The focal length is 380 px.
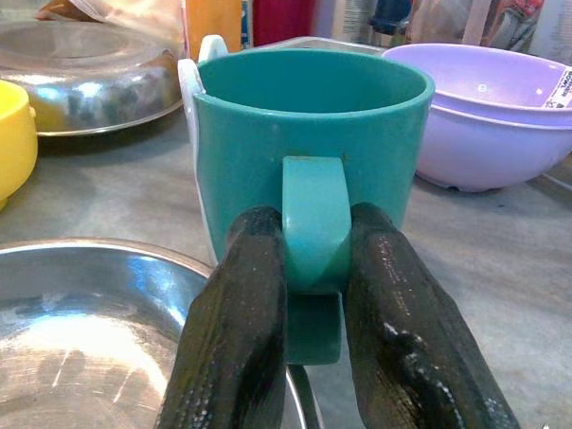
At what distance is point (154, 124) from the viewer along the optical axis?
0.33m

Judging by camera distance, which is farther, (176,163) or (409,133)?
(176,163)

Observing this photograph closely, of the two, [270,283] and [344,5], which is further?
[344,5]

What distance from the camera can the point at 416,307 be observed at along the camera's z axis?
0.06 meters

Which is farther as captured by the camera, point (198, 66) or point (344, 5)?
point (344, 5)

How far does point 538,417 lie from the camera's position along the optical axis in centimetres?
13.4

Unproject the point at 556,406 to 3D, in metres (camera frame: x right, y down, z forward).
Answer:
(0.097, 0.069, 0.138)

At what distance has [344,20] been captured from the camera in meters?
0.51

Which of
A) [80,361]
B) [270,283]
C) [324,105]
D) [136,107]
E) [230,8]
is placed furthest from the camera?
[230,8]

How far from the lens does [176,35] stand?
0.34 m

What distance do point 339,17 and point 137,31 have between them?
0.30 m

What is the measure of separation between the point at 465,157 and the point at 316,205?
18.0 centimetres

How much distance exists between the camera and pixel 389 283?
0.208 ft

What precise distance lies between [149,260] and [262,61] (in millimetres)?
96

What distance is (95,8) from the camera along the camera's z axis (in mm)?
339

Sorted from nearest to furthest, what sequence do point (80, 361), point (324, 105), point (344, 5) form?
point (80, 361) < point (324, 105) < point (344, 5)

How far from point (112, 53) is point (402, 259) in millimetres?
288

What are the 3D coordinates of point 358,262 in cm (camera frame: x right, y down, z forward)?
(1.3, 0.9, 7.1)

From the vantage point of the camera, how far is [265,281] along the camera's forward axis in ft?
0.21

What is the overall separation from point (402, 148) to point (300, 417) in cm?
7.7

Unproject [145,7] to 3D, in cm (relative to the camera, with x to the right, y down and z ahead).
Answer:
(-12.5, -18.4, 34.1)

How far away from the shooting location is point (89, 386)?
12.8cm

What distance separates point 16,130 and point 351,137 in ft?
0.56
